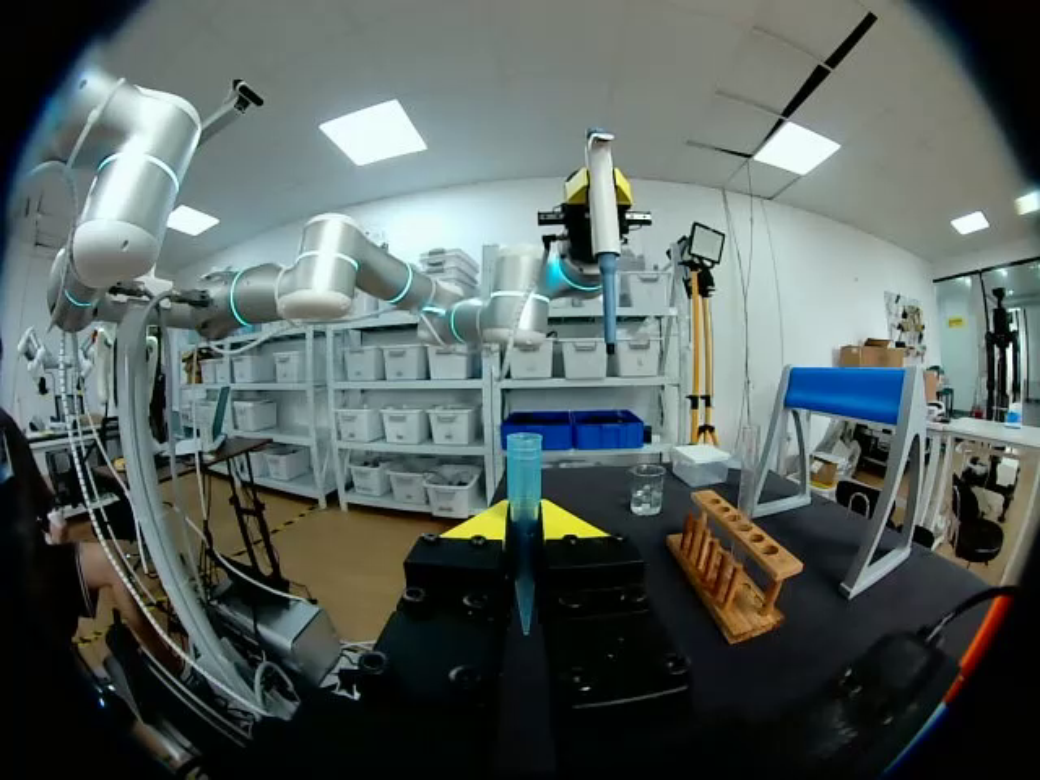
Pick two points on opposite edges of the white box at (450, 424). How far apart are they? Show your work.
True size: about 29.6 cm
Edge pixels: (431, 424), (476, 424)
Size in the image = 476 - 431 = 45 px
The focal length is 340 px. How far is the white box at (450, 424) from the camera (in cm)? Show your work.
Depth = focal length * true size / size in the image = 340 * 29.6 / 45 = 223.6 cm
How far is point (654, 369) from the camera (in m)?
1.950
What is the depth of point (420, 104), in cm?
153.1
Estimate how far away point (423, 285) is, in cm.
75.7
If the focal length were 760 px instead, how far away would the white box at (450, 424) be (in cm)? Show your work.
Depth = focal length * true size / size in the image = 760 * 29.6 / 45 = 499.9 cm
